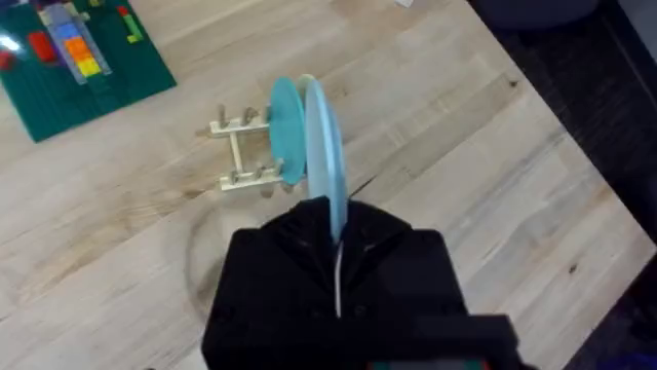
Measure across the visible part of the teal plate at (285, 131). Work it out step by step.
True size ≈ 11.4 cm
Opposite edges: (283, 77), (289, 184)
Apparent size = √((289 − 283)² + (184 − 77)²) = 107 px
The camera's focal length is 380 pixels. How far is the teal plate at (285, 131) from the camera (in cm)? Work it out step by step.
Distance from the camera = focal length × true size / apparent size = 380 × 11.4 / 107 = 40.5 cm
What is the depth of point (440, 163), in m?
0.519
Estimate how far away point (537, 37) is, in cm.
183.2
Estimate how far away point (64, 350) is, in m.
0.365
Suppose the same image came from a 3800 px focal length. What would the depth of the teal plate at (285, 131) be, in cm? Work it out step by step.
Distance from the camera = focal length × true size / apparent size = 3800 × 11.4 / 107 = 404.9 cm
